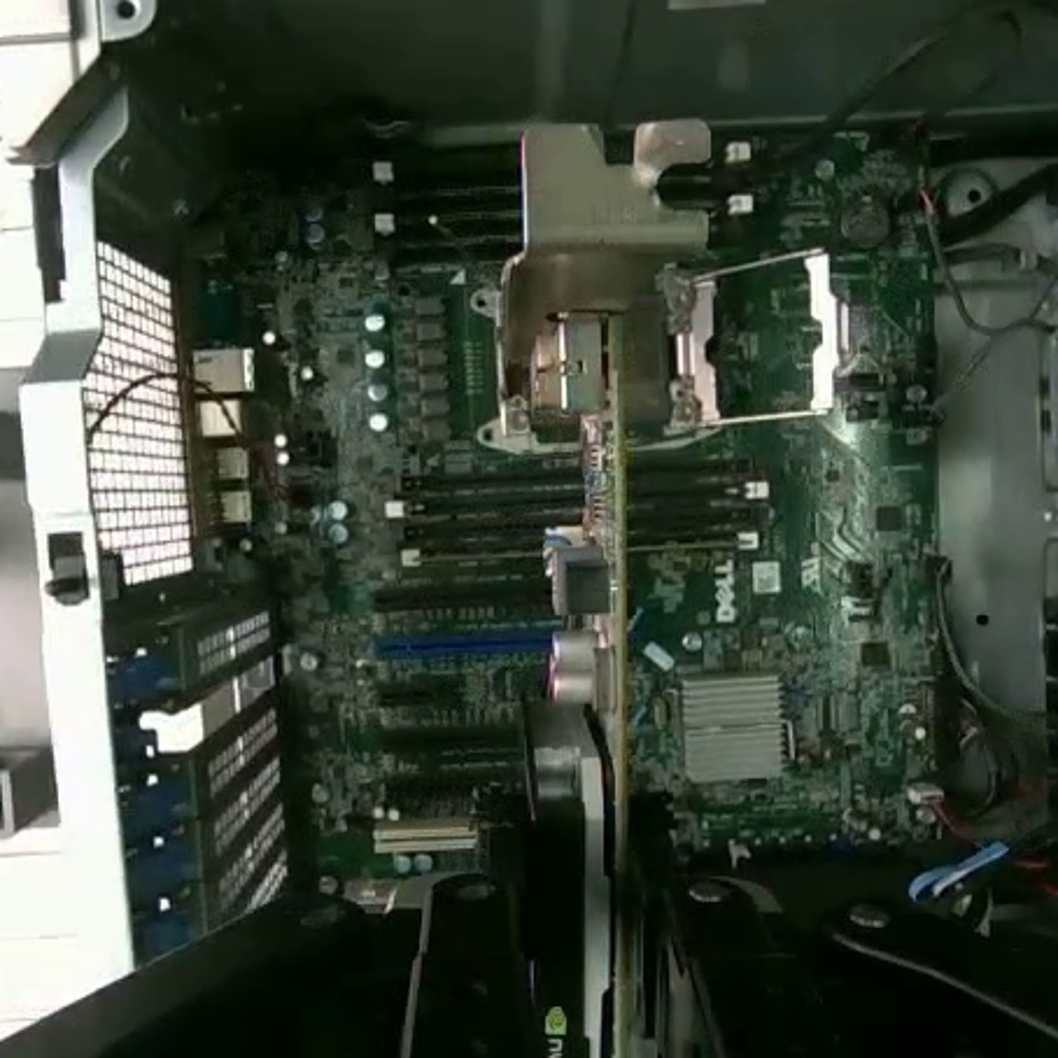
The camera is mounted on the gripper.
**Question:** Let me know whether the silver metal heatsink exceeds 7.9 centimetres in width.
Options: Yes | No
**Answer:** No

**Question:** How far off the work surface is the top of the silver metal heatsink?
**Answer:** 2.0 centimetres

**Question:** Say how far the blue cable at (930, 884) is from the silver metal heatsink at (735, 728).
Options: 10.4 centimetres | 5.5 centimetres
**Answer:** 10.4 centimetres

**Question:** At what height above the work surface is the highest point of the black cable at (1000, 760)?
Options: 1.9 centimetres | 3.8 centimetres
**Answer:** 1.9 centimetres

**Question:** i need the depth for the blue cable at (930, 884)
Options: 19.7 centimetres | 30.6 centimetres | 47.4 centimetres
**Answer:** 30.6 centimetres

